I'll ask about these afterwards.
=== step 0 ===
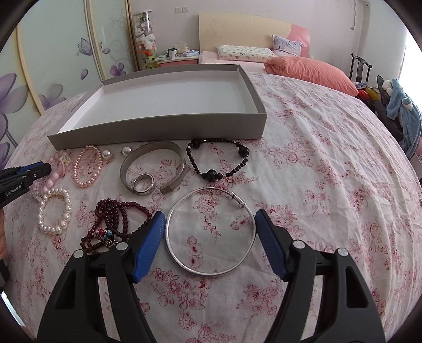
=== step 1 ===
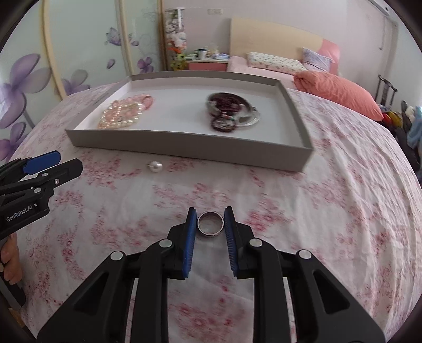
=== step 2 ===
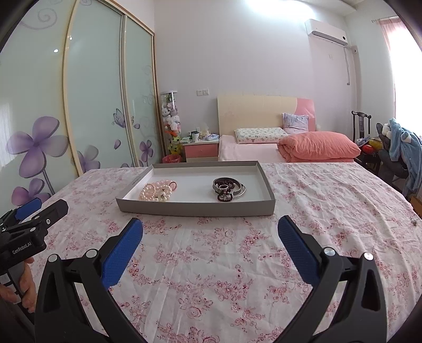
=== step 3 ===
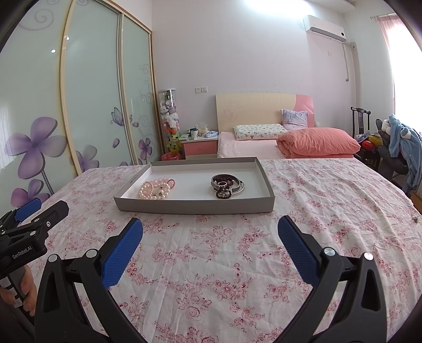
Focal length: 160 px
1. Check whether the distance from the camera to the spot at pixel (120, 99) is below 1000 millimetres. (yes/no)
no
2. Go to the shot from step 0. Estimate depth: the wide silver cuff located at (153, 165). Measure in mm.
161 millimetres
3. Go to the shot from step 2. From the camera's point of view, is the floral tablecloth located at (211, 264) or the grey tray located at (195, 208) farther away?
the grey tray
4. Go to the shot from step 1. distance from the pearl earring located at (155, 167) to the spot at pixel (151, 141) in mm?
27 millimetres
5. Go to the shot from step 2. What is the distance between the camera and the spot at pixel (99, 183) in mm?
479 millimetres
